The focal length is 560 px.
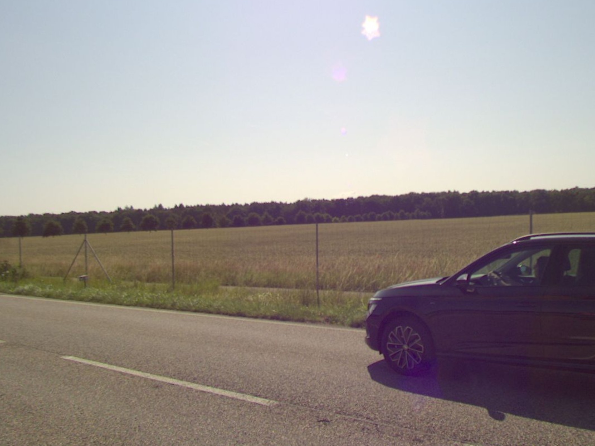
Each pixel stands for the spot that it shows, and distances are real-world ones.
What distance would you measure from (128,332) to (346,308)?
449 cm

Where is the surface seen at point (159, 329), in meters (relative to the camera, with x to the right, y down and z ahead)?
(-2.77, 2.11, 11.56)

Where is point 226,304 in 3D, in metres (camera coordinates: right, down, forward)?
(-1.86, 2.08, 14.97)

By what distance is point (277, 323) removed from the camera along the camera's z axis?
431 inches

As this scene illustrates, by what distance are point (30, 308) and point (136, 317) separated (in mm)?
5081

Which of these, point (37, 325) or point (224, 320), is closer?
point (224, 320)

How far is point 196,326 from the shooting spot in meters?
11.8

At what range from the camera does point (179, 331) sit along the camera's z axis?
1121 cm

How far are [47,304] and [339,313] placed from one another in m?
9.84

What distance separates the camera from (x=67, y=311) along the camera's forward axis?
15.9 meters

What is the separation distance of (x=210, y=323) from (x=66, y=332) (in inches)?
110

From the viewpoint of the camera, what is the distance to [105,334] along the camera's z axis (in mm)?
11164

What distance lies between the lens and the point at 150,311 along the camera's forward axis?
45.3ft

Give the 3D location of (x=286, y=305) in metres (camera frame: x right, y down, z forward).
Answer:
(-0.25, 1.88, 13.04)

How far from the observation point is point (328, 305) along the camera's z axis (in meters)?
12.7

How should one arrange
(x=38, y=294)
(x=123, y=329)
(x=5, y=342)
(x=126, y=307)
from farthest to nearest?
(x=38, y=294)
(x=126, y=307)
(x=123, y=329)
(x=5, y=342)

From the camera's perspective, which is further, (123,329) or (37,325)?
(37,325)

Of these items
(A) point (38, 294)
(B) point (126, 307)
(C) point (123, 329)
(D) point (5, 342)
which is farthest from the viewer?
(A) point (38, 294)

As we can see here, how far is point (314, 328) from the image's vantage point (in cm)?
1030

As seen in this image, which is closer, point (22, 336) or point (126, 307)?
point (22, 336)

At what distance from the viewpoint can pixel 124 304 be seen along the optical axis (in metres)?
15.2

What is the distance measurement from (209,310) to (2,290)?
1452 cm

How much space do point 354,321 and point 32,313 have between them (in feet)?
31.3
